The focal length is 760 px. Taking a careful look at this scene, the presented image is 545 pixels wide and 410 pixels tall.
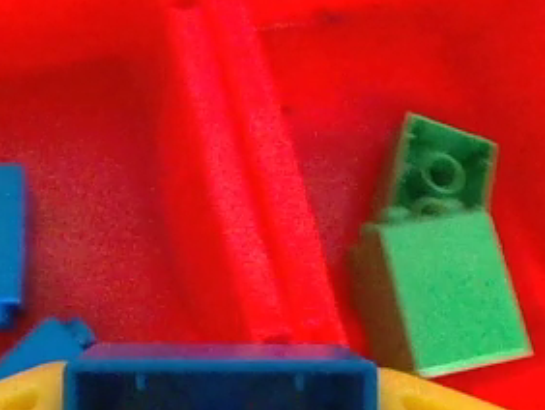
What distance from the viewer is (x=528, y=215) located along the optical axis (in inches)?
10.67

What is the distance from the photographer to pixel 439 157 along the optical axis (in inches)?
9.99

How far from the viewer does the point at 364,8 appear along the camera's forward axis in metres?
0.278

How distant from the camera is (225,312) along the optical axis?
18.9 cm

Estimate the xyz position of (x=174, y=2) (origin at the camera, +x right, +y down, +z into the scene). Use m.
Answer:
(-0.024, -0.051, 0.187)

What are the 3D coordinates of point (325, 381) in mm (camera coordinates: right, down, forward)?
(5, 18, 82)

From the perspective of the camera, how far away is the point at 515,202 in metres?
0.275

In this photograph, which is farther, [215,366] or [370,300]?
[370,300]

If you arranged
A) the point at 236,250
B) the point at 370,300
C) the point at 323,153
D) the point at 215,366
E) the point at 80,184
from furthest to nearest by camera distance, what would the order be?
the point at 323,153 > the point at 80,184 > the point at 370,300 > the point at 236,250 > the point at 215,366

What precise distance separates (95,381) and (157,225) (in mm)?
168

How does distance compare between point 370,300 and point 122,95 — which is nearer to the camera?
point 370,300

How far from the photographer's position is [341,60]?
279 millimetres

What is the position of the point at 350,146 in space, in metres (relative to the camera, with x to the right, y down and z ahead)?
(0.027, -0.021, 0.270)

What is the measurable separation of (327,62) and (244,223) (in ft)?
0.391

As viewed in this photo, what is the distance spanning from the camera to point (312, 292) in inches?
6.84

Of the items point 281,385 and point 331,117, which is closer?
point 281,385

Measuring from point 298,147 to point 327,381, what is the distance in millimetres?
187

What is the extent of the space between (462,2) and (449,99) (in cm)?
3.5

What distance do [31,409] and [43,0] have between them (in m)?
0.160

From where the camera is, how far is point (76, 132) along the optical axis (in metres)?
0.250

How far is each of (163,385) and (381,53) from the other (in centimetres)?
22.2

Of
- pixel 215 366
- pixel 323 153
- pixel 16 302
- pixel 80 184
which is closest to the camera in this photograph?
pixel 215 366

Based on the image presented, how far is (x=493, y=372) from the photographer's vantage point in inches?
10.23
